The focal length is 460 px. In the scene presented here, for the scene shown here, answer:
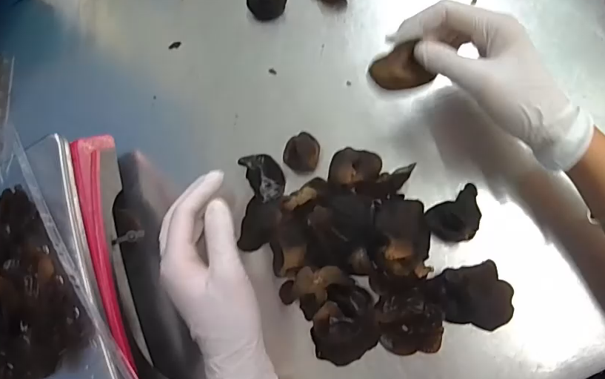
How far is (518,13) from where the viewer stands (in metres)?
0.368

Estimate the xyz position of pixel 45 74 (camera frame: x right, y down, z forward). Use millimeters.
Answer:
(-304, -140, 464)

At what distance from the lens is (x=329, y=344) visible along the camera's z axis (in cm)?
30.7

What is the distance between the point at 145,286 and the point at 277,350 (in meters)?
0.128

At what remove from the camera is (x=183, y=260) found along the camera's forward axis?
300mm

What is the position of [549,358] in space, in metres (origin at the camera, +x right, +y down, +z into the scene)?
(0.188, 0.127, 0.293)

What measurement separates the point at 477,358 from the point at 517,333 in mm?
37

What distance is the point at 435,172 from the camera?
13.60 inches

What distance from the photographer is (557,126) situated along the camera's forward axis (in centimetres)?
24.9

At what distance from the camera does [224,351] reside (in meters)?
0.286

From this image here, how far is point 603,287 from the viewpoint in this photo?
0.978 ft

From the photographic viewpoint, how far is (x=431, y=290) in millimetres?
312

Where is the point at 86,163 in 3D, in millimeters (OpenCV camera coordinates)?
(-170, -23, 330)

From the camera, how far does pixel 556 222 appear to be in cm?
31.5

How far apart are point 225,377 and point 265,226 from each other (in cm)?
11.7
